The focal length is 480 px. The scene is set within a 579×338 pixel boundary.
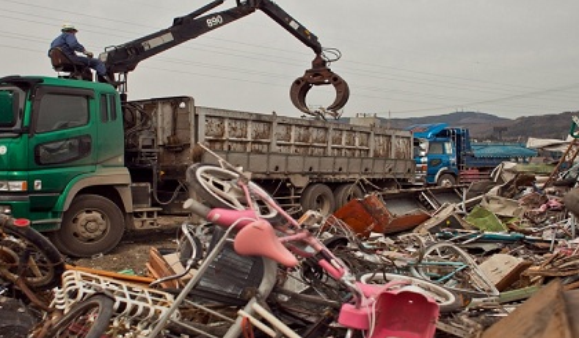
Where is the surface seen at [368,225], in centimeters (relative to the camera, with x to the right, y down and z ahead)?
(120, 85, 728)

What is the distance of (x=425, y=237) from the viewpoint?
6.56m

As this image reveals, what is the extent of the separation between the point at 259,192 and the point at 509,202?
703 cm

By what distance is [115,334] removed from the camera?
287 centimetres

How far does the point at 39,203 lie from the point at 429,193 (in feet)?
23.0

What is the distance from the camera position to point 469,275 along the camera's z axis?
4.49 m

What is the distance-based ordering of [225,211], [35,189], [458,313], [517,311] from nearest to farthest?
[517,311] → [225,211] → [458,313] → [35,189]

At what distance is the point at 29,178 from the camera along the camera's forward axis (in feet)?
20.0

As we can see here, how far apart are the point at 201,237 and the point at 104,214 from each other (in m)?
3.99

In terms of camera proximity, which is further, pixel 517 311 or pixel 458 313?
pixel 458 313

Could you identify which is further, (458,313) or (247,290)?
(458,313)

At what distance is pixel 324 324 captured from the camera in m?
3.06

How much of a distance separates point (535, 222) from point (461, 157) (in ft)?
34.8

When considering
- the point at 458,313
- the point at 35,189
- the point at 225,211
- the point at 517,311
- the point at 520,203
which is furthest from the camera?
the point at 520,203

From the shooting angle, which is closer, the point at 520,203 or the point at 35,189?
the point at 35,189

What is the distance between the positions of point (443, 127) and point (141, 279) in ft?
48.6

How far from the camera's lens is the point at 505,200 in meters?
8.70

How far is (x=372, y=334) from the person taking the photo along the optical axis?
9.44 ft

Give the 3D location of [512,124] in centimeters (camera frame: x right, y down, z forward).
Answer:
(2701, -535, 5811)

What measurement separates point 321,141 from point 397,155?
3289 millimetres

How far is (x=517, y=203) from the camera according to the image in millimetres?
8663

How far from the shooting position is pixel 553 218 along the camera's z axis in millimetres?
7575

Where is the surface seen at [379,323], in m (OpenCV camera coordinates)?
(0.55, 0.94, 2.92)
